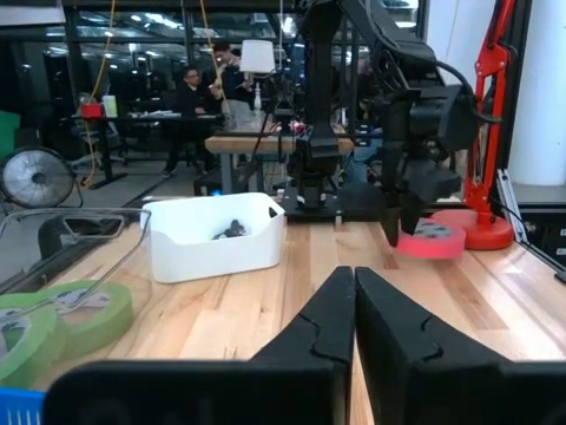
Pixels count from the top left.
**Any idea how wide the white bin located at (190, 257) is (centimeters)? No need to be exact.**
18 cm

